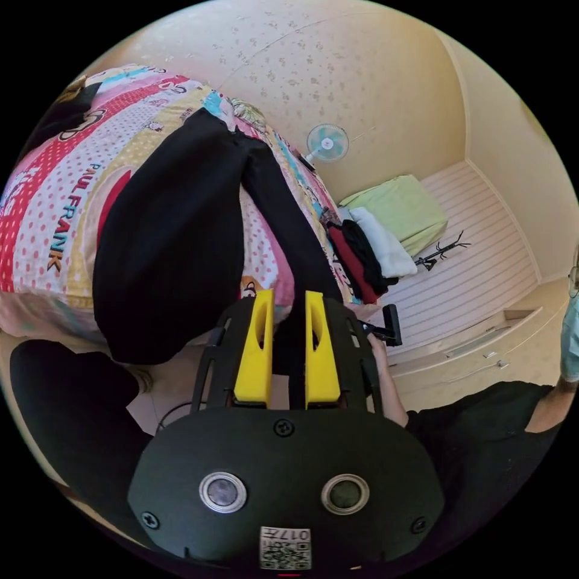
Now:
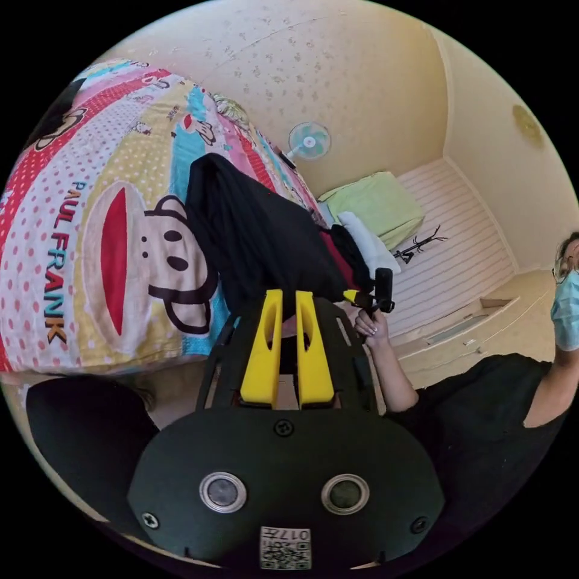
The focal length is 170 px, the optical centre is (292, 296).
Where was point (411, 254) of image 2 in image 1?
[433, 261]
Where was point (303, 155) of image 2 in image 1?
[322, 157]
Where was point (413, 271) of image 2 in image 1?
[435, 279]
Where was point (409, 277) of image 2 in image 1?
[431, 286]
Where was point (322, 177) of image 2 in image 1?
[343, 180]
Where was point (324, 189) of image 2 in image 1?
[345, 193]
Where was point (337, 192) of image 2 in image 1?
[359, 195]
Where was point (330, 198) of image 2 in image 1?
[351, 202]
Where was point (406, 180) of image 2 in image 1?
[429, 184]
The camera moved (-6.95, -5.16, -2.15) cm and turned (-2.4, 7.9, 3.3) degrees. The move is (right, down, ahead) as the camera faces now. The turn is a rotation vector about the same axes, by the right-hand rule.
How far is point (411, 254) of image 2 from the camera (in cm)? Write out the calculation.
Match in image 1: (433, 261)
Lens distortion: too large to triangulate
Depth ≈ 183.5 cm
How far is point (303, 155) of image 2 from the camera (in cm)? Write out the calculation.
Match in image 1: (322, 157)
Lens distortion: too large to triangulate
Depth ≈ 115.9 cm
